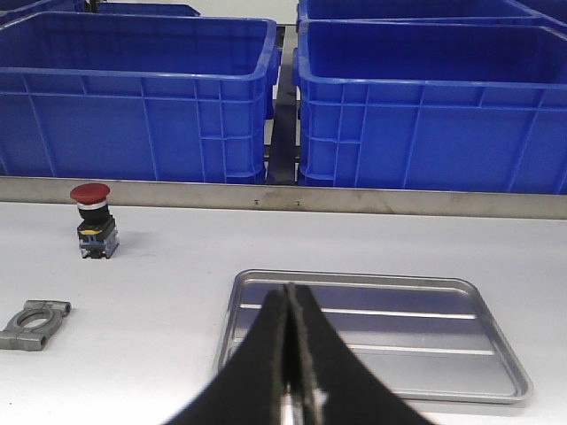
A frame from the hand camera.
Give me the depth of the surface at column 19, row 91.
529 mm
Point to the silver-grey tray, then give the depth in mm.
column 381, row 332, 382 mm
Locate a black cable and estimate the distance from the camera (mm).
Black cable not found
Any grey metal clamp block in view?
Yes
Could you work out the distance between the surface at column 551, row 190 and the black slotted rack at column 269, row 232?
Black slotted rack not found
